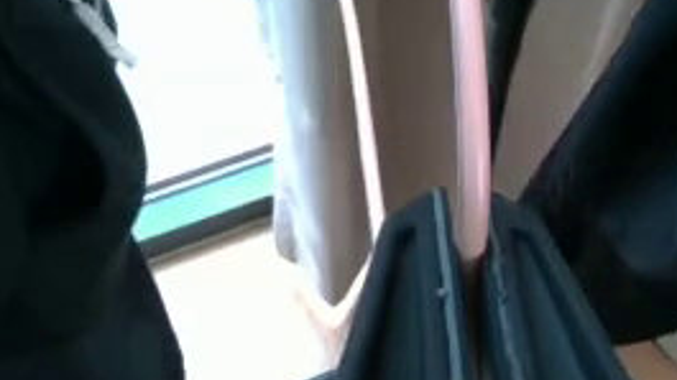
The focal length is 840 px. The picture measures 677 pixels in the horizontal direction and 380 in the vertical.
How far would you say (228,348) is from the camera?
1.276 metres

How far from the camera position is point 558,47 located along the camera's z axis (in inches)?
37.36

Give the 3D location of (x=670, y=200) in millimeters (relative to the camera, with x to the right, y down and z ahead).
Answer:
(214, 7, 523)

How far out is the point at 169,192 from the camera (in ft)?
4.527

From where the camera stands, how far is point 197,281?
1.349 metres

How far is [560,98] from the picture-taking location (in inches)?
40.58

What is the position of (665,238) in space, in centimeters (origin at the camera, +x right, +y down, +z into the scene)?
(21.2, 3.1, 52.5)

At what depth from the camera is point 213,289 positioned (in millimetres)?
1340

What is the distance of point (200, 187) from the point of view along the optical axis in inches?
54.63

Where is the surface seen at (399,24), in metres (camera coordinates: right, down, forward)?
(0.067, -0.177, 0.909)

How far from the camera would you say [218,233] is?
1.379 m

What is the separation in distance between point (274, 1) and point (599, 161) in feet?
1.230

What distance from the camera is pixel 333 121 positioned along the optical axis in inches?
37.59
